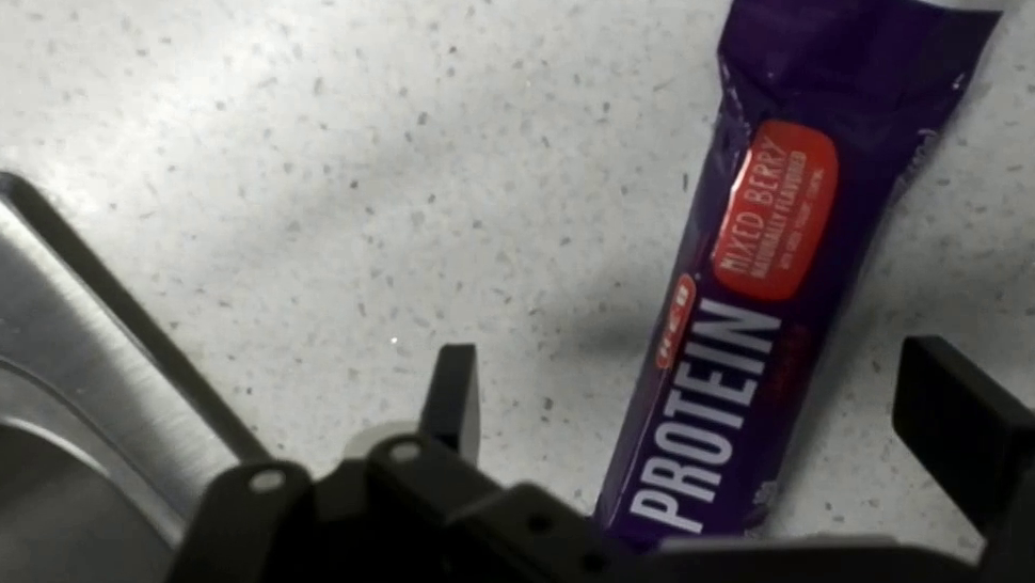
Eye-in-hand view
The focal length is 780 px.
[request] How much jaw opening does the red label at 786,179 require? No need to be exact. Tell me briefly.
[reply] Approximately 2 centimetres.
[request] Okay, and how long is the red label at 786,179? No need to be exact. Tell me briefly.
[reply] My estimate is 4 centimetres.
